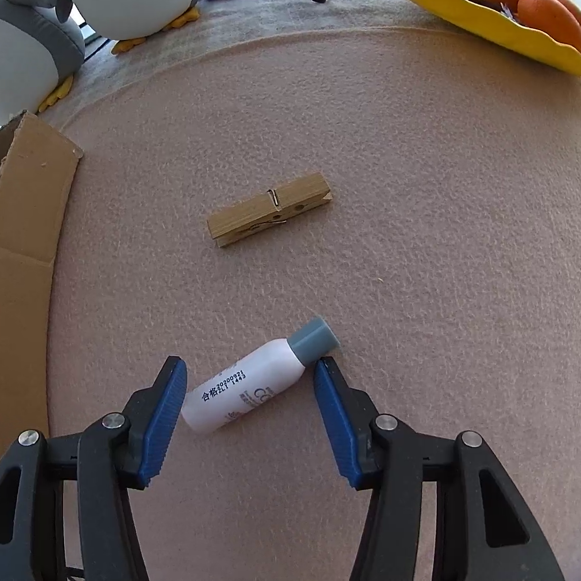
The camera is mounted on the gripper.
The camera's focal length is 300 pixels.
Prompt: Depth to the wooden clip at (302, 194), please. (in mm) No need to be exact. Number only.
Response: 129

Prompt: Looking at the picture, what's the actual width of the wooden clip at (302, 194), in mm? No need to be exact. Number only.
Response: 16

Prompt: gripper aperture needed for the grey cap at (314, 339), in mm? No need to be exact. Number only.
Response: 17

